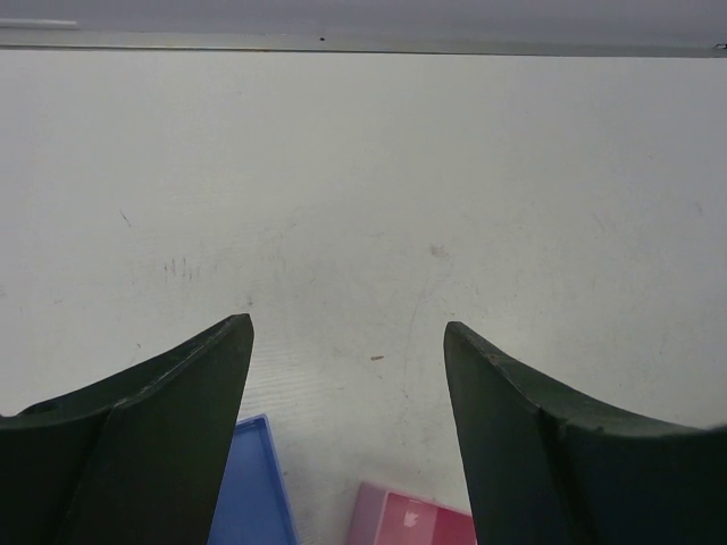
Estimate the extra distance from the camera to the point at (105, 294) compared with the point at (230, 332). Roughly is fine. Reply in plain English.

The point at (105, 294) sits 24 centimetres further back.

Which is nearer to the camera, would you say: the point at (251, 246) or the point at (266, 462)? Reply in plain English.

The point at (266, 462) is the nearer one.

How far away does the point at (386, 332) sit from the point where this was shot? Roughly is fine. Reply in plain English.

About 42 centimetres.

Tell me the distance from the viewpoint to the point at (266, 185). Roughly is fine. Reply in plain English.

Approximately 44 centimetres.

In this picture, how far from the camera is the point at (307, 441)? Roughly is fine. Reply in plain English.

That's 37 centimetres.

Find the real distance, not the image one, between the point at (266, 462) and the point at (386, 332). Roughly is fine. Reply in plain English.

approx 15 centimetres

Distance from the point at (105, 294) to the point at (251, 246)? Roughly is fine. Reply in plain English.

Somewhere around 13 centimetres.

